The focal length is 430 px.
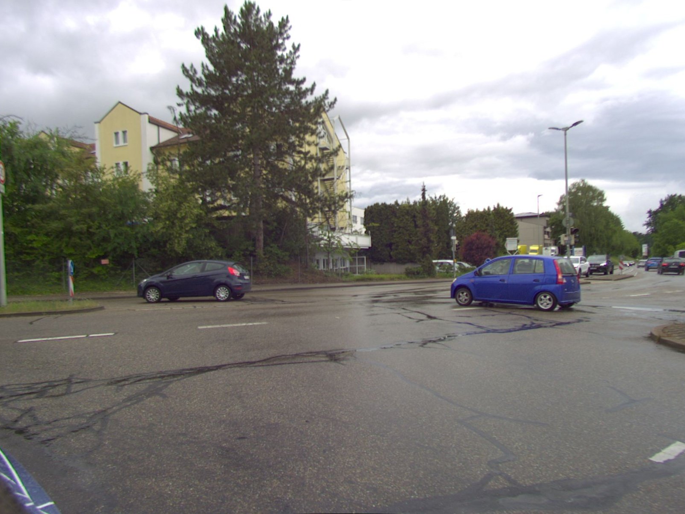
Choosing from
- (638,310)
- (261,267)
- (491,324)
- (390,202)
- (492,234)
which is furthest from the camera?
(390,202)

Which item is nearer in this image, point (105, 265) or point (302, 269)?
point (105, 265)

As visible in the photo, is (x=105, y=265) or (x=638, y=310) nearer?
(x=638, y=310)

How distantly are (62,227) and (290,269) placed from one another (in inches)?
469

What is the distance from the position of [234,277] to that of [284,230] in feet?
47.6

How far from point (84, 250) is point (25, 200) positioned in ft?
11.5

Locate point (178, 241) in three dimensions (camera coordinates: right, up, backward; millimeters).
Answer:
(-8222, 733, -21558)

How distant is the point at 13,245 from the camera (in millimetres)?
20615

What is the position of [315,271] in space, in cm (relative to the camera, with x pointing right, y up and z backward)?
(-173, -93, -2746)

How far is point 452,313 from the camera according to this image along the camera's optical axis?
9.27 m

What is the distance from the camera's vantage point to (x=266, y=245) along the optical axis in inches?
1000

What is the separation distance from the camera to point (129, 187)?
69.8 ft

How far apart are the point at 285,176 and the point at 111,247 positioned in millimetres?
9366

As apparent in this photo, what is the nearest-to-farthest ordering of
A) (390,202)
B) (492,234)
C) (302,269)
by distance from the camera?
(302,269)
(492,234)
(390,202)

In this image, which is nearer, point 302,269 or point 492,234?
point 302,269

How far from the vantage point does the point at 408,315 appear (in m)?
8.89

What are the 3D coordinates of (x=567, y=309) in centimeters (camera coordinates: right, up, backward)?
(504, -115, -950)

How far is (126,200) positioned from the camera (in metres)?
21.9

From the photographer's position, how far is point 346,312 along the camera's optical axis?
32.0 feet

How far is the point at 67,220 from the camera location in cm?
2014

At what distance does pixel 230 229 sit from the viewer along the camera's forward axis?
88.4 feet

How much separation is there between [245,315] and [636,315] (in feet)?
26.3

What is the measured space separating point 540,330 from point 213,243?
57.5 feet
